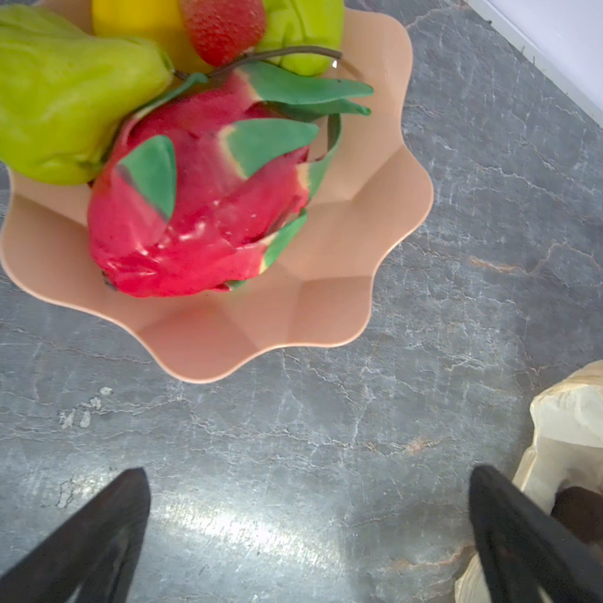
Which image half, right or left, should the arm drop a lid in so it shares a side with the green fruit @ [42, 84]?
left
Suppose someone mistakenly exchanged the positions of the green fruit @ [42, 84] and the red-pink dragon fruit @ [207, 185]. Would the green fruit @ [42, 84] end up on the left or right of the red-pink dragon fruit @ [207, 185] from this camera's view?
right
